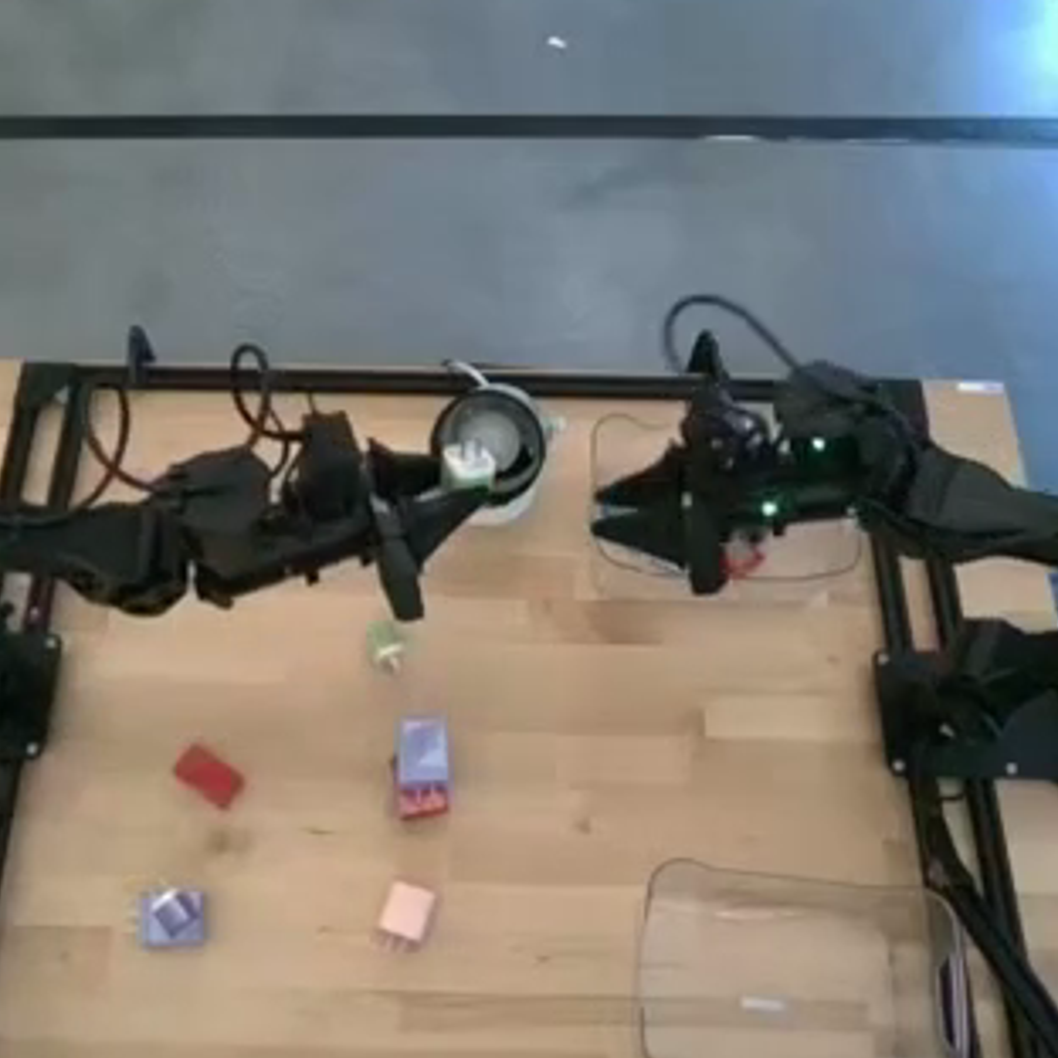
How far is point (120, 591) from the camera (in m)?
0.754
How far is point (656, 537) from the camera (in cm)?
83.2
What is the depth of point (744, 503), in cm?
81.5
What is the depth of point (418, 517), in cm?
75.5
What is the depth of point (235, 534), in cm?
69.3
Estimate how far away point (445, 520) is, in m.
0.782
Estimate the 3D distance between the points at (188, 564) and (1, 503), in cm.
12.8
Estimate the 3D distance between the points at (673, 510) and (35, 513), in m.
0.448
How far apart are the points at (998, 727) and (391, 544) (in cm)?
57.7
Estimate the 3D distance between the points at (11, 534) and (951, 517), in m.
0.640
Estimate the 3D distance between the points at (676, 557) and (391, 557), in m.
0.228
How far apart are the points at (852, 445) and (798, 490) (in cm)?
6.8
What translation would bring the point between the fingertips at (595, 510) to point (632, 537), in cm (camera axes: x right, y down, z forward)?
2.4, 2.3, -3.6
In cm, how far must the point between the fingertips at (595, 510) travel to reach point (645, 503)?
5.0
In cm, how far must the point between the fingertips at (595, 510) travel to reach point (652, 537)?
6.1
